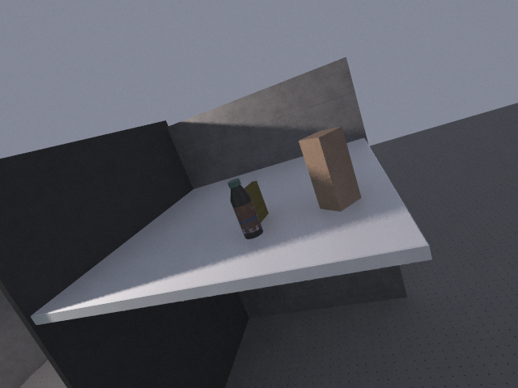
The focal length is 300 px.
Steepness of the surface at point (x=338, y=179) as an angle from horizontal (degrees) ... 90
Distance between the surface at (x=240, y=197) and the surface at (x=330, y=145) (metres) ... 0.238
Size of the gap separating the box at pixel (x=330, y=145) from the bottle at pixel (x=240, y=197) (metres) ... 0.155
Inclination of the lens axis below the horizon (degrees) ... 15
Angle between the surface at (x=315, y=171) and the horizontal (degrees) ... 90
